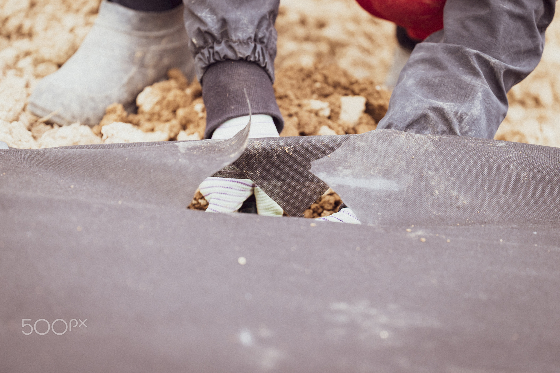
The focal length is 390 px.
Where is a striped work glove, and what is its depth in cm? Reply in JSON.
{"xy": [240, 187], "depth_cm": 47.6}
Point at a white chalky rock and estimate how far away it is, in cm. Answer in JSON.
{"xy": [129, 134], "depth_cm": 55.1}
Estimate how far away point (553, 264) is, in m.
0.34
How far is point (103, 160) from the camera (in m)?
0.36
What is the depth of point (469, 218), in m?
0.38
